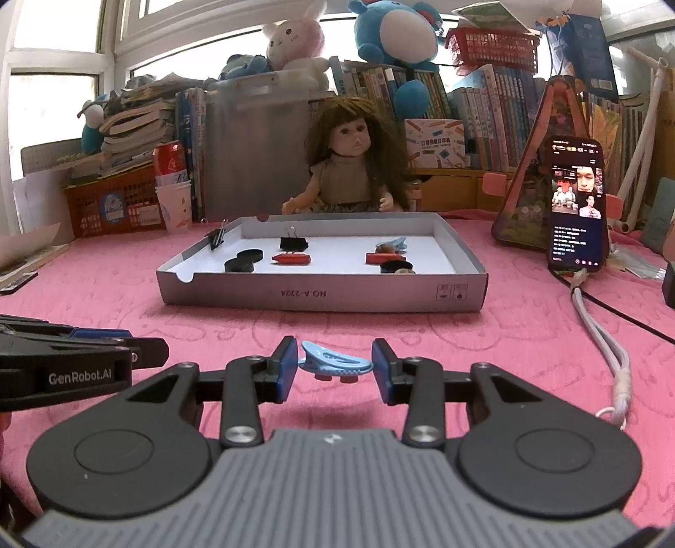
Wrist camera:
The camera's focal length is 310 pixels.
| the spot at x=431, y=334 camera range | 224 millimeters. |
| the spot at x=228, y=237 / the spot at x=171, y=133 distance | 339 millimeters. |
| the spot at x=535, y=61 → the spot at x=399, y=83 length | 329 millimeters. |
